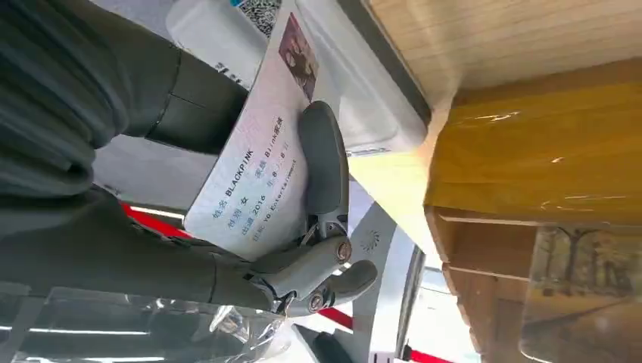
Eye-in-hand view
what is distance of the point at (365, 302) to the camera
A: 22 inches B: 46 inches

B

